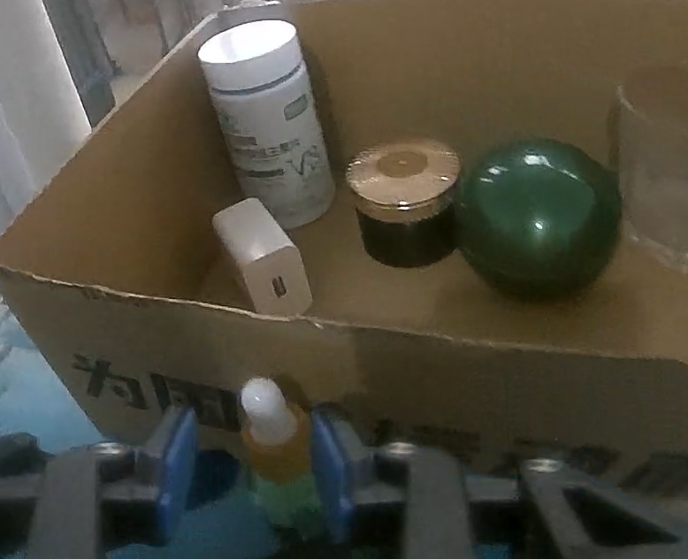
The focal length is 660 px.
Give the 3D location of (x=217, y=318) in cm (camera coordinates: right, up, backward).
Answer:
(-3.5, -1.1, -18.2)

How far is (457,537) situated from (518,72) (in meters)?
0.310

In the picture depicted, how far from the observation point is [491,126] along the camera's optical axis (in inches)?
14.35

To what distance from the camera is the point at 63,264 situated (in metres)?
0.254

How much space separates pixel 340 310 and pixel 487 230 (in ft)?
0.280

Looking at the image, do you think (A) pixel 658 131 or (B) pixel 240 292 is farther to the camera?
(B) pixel 240 292

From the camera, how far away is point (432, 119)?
37.3 centimetres

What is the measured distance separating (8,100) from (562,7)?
1007 millimetres

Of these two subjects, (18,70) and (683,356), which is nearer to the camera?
(683,356)

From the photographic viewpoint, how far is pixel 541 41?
0.321m

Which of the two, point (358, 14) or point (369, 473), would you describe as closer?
point (369, 473)

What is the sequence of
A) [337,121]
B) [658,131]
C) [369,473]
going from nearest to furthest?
[369,473]
[658,131]
[337,121]

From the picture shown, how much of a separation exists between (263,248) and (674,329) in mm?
206

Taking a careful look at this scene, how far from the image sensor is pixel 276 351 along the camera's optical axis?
185 mm

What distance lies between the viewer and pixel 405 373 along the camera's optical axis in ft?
0.567

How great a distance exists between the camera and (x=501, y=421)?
0.584ft

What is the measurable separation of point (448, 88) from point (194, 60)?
0.140 m

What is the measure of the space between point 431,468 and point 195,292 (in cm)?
28.4

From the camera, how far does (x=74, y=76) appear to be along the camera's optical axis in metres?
1.501

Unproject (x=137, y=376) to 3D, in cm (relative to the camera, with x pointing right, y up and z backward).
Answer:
(-7.4, -3.5, -22.9)

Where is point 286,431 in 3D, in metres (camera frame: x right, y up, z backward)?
(-0.015, -0.042, -0.179)

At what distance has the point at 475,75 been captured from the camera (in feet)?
1.137

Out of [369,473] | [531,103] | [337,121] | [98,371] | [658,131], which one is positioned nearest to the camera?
[369,473]
